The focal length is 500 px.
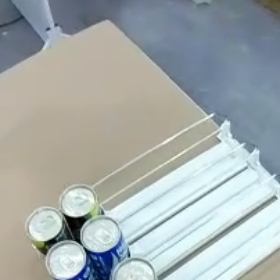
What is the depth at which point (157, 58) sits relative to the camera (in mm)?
2300

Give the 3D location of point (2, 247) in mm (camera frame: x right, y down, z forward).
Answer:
(-230, 166, 788)

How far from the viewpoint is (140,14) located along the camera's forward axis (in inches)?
98.95

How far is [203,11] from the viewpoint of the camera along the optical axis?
2482 mm

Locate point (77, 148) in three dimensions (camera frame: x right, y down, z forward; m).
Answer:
(-0.113, 0.014, 0.891)

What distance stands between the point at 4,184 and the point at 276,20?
1.91 meters

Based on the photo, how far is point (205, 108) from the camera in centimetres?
209.1

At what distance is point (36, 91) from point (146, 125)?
0.823ft

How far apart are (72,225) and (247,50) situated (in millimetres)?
1781

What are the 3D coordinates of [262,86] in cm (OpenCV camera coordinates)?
(52.6, -24.0, 213.7)

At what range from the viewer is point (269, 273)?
0.70 meters

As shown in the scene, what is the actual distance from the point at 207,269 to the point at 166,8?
2010 mm

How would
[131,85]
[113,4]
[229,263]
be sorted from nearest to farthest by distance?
1. [229,263]
2. [131,85]
3. [113,4]

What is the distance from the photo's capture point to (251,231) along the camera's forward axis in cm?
74.1

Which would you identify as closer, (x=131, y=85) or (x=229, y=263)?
(x=229, y=263)

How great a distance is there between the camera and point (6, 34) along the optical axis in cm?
257.2

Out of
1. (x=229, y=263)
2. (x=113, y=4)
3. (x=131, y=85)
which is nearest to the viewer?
(x=229, y=263)

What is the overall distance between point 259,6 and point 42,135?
188.0cm

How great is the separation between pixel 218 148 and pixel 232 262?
0.21m

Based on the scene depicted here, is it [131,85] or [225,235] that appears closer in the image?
[225,235]

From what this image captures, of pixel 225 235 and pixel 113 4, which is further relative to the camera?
pixel 113 4

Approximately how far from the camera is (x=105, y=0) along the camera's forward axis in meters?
2.63

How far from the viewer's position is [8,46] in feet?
8.20
